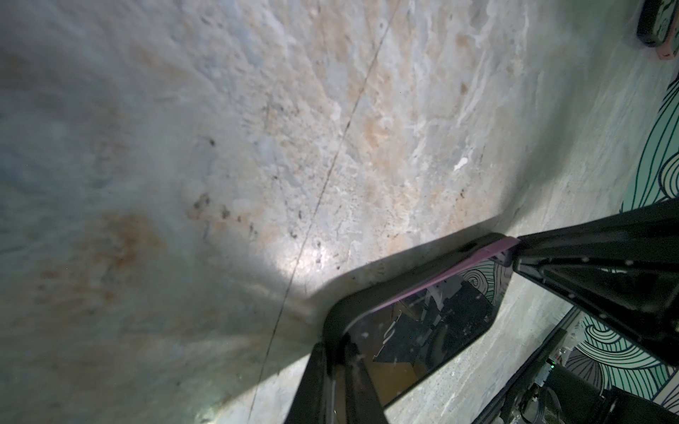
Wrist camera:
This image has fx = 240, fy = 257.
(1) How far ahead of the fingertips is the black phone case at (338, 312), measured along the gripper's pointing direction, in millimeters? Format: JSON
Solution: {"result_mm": 8}
